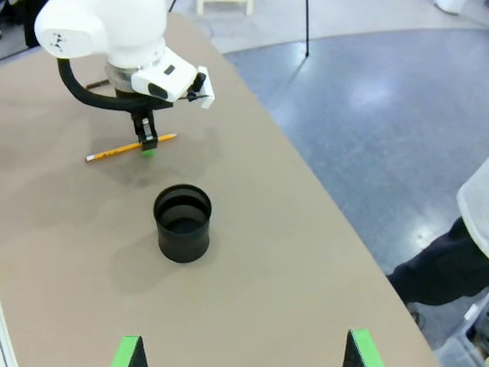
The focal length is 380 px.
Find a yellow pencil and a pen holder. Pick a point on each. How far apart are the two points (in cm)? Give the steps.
Yellow pencil: at (167, 136), depth ≈ 69.4 cm
Pen holder: at (183, 208), depth ≈ 57.1 cm
Offset across the image ≈ 15.8 cm
Depth offset = 69.4 − 57.1 = 12.3 cm
Distance = √(offset across the image² + depth offset²) = √(15.8² + 12.3²) = 20.0 cm
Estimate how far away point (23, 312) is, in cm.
51.5
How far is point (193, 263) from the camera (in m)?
0.59
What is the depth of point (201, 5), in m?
2.53
